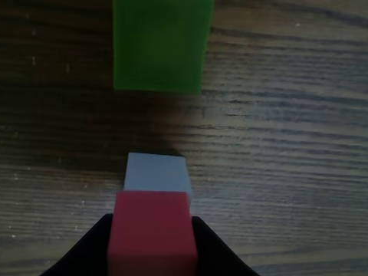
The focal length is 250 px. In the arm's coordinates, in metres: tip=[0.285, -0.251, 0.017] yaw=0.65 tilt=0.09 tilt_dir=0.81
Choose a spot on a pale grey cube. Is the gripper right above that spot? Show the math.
Pale grey cube: pixel (156, 172)
Where the gripper would land: (148, 186)
Gap right in the picture ≈ 0.003 m
Gap up in the picture ≈ 0.018 m
Picture right, in the arm's axes = (cos(yaw), sin(yaw)) = (cos(0.65), sin(0.65)) = (0.796, 0.605)
Picture up, in the arm's axes = (-sin(yaw), cos(yaw)) = (-0.605, 0.796)
Move = gap right × picture right + gap up × picture up = 0.003 × (0.796, 0.605) + 0.018 × (-0.605, 0.796) = (-0.009, 0.016) m
Target = tip + move = (0.285, -0.251) + (-0.009, 0.016) = (0.276, -0.235) m
Length of the move = √((-0.009)² + 0.016²) = 0.018 m
Lined up (within 0.02 m)? 0.018 < 0.02, so yes
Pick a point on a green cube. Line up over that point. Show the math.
Green cube: pixel (162, 41)
Where the gripper would land: (148, 186)
Gap right in the picture ≈ 0.003 m
Gap up in the picture ≈ 0.069 m
Picture right, in the arm's axes = (cos(yaw), sin(yaw)) = (cos(0.65), sin(0.65)) = (0.796, 0.605)
Picture up, in the arm's axes = (-sin(yaw), cos(yaw)) = (-0.605, 0.796)
Move = gap right × picture right + gap up × picture up = 0.003 × (0.796, 0.605) + 0.069 × (-0.605, 0.796) = (-0.039, 0.057) m
Target = tip + move = (0.285, -0.251) + (-0.039, 0.057) = (0.246, -0.194) m
Length of the move = √((-0.039)² + 0.057²) = 0.069 m
Lined up to begin with (within 0.02 m)? 0.069 ≥ 0.02, so no
